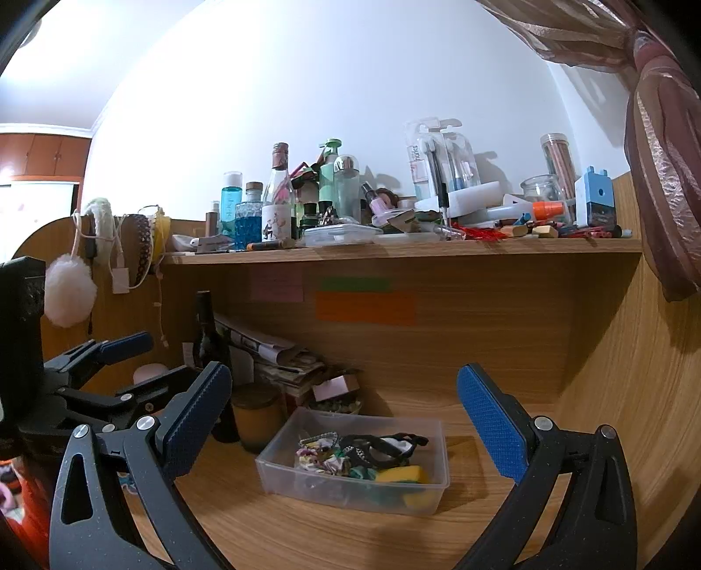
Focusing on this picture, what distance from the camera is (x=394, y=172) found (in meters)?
0.48

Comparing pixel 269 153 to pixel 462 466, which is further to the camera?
pixel 269 153

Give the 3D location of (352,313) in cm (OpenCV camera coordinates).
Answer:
(1.7, 4.2, 53.5)

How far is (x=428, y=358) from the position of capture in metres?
0.49

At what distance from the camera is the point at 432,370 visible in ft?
1.59

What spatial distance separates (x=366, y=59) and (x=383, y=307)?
0.57m

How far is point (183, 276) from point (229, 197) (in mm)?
200

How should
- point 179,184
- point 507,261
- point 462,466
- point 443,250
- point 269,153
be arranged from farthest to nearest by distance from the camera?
point 179,184
point 269,153
point 507,261
point 462,466
point 443,250

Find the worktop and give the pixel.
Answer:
(307,531)

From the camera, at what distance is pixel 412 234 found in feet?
0.89

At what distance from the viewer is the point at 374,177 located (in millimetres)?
493

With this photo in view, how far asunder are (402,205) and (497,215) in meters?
0.17

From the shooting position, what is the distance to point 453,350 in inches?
18.37

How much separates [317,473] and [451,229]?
33.0 cm

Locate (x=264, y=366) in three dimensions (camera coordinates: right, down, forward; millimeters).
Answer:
(-150, 143, 488)

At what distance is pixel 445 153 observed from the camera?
0.39 meters

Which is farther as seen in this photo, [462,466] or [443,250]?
[462,466]

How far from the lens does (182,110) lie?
70.1 cm
